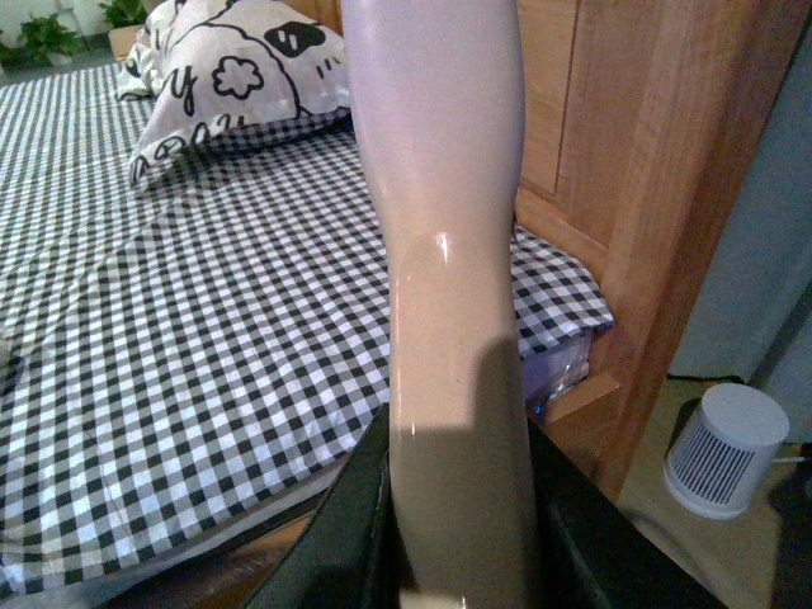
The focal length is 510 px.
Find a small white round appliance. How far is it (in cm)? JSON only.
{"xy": [726, 451], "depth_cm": 75.4}
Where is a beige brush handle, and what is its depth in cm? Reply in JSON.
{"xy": [444, 229], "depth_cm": 9.1}
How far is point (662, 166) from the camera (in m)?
0.384
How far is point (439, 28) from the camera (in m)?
0.098
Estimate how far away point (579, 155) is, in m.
0.466
